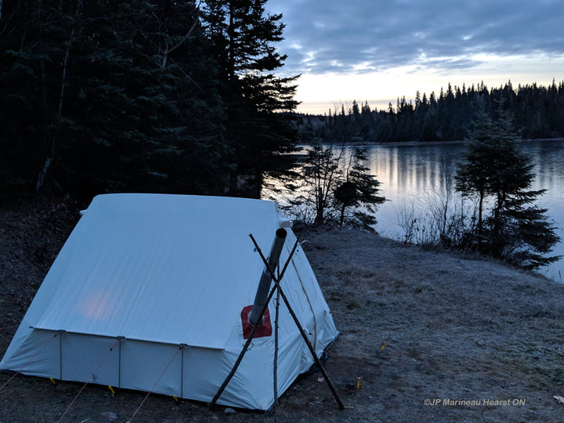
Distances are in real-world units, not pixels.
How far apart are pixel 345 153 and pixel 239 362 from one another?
2019 centimetres

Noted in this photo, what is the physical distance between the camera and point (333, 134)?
22.1 metres

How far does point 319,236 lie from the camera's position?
16906 mm

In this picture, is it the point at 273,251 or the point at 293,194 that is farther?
the point at 293,194

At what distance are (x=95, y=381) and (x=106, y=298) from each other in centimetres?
96

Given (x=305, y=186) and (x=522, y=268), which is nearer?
(x=522, y=268)

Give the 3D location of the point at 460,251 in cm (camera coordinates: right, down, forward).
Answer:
(567, 125, 1465)

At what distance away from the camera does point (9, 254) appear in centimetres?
964

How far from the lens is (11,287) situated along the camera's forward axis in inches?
349

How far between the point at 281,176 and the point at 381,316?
16599mm

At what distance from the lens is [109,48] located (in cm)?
1146

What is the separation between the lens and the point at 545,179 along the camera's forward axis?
1369 inches

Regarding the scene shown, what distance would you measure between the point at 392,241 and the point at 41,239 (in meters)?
10.6

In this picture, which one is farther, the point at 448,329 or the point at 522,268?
the point at 522,268

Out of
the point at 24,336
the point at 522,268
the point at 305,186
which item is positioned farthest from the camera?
the point at 305,186

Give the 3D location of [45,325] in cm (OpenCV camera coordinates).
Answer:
(-283, 136, 552)

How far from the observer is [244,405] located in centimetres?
506

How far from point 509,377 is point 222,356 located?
384 cm

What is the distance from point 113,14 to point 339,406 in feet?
36.7

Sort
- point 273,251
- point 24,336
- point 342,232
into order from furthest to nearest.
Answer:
point 342,232 > point 24,336 > point 273,251

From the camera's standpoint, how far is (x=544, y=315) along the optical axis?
28.6ft

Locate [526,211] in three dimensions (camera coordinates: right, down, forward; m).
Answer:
(10.41, -0.02, 19.67)

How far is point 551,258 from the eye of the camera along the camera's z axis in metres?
18.7
